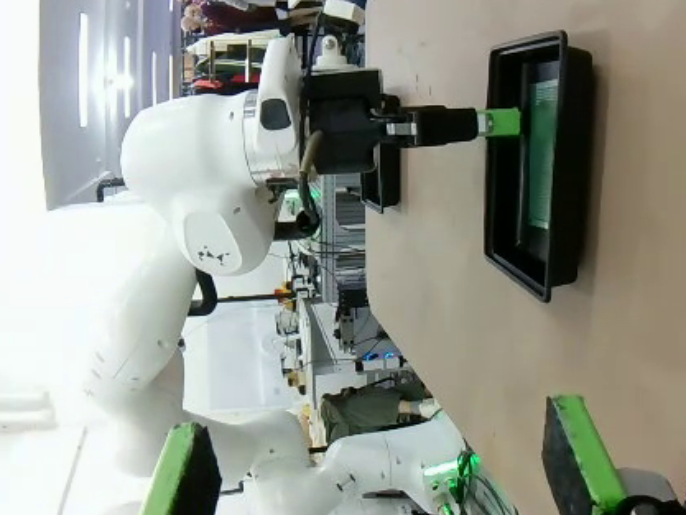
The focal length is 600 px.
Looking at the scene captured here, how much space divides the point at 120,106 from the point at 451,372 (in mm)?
6173

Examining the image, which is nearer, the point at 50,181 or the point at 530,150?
the point at 530,150

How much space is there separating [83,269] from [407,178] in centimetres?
395.2

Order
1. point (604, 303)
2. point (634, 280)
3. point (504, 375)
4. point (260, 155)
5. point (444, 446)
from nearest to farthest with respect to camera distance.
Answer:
point (634, 280)
point (604, 303)
point (260, 155)
point (504, 375)
point (444, 446)

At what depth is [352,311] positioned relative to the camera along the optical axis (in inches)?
131.86

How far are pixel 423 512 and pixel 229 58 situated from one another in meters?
3.370

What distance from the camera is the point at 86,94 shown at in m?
4.935

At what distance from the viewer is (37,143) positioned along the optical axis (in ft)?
12.759

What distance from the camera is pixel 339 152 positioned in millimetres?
485

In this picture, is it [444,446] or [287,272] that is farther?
[287,272]

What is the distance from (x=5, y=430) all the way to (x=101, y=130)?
290.4 centimetres

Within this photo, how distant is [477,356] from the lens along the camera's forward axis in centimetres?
63.1

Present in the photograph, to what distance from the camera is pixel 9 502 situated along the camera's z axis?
3.386 m

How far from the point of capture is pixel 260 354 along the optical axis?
2816mm

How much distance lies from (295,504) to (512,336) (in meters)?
0.626

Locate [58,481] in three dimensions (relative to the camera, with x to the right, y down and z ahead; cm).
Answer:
(-206.6, 156.4, 371.8)

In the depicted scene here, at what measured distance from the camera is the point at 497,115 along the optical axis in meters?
0.466

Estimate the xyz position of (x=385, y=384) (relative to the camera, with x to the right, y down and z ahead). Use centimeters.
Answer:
(22.2, 67.7, 312.4)

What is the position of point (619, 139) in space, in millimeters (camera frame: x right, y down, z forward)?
(182, -80, 360)

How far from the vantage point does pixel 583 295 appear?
1.380ft

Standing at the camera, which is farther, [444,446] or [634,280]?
[444,446]

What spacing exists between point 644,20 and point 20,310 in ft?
15.425

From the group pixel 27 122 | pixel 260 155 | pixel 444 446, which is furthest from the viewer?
pixel 27 122
